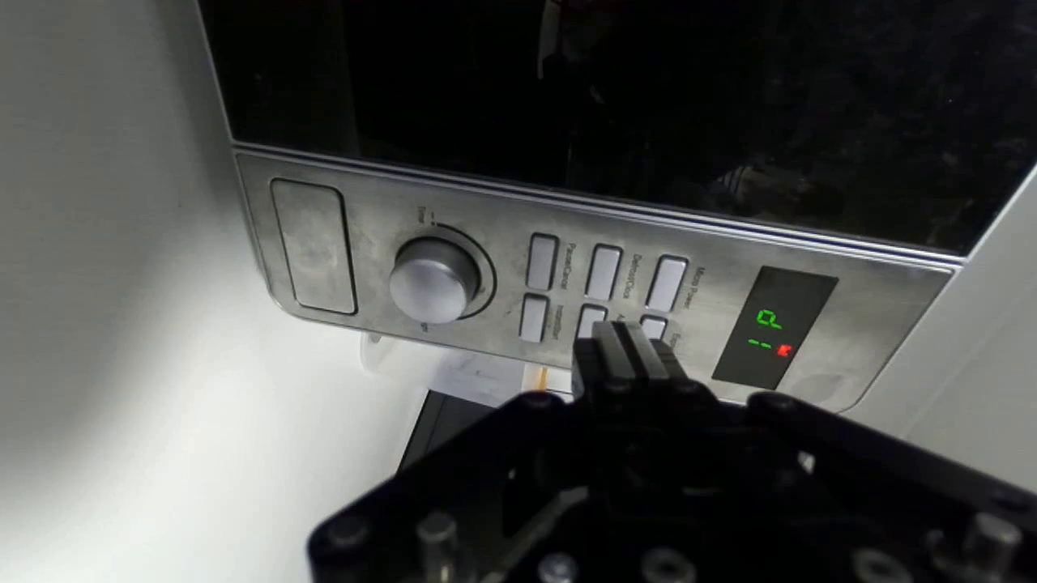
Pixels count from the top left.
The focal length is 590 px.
The physical width of the round knob at (433, 278) comes out to 2.9 cm.
The true width of the display at (790, 294) is 2.4 cm.
From where the picture was taken, the large rectangular button at (311, 213) is about 21.3 cm away.
The distance from the camera to the round knob at (433, 278) comes out to 20.8 cm.
The direct distance between the large rectangular button at (311, 213) and the display at (790, 294) works out to 16.7 cm.
